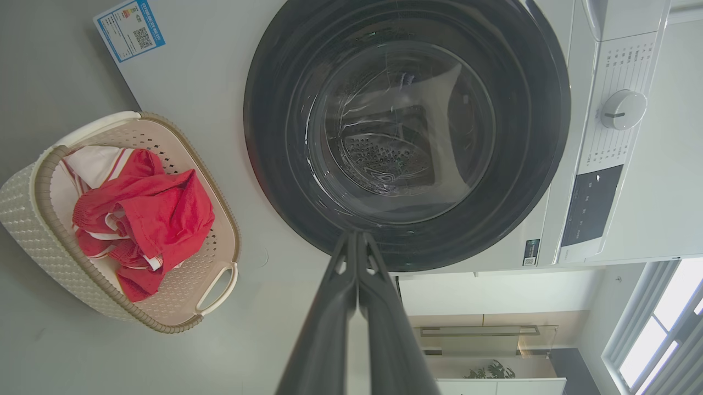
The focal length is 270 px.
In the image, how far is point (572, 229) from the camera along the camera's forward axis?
391mm

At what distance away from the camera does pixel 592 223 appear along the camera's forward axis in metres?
0.385

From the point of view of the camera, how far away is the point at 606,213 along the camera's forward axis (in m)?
0.375

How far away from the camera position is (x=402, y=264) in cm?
44.4

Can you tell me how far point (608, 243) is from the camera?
0.406m

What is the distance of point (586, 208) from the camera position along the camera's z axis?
37.0cm

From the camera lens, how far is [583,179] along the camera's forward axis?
13.52 inches

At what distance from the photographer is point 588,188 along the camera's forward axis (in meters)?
0.351

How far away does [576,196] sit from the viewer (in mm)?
359
